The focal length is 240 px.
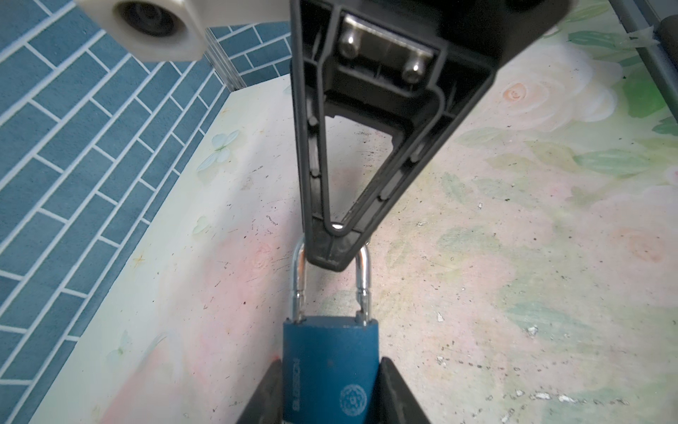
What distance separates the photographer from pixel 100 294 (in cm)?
43.4

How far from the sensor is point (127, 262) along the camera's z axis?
0.434 metres

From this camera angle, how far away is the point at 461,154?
0.275 m

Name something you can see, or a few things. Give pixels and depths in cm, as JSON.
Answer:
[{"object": "blue padlock", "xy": [330, 371], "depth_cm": 8.6}, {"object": "tabletop", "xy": [513, 294], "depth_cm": 19.4}]

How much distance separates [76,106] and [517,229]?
651 mm

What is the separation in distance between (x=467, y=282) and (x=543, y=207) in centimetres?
9.7

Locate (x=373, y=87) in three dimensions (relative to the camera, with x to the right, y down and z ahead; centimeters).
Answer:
(1.4, -4.4, 7.8)

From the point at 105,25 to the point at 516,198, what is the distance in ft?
0.992

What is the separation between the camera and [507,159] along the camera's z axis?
25.2cm

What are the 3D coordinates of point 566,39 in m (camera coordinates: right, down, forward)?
(0.296, -0.226, 0.299)

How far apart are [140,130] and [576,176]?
67.9cm

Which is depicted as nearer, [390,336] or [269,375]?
[269,375]

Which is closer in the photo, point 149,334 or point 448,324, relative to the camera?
point 448,324

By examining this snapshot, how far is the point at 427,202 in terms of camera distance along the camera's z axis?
10.34 inches

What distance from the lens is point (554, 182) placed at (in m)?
0.223

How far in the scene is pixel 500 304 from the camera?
7.64 inches

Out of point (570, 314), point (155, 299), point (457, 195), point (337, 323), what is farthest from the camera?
point (155, 299)

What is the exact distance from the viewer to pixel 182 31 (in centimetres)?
9.5
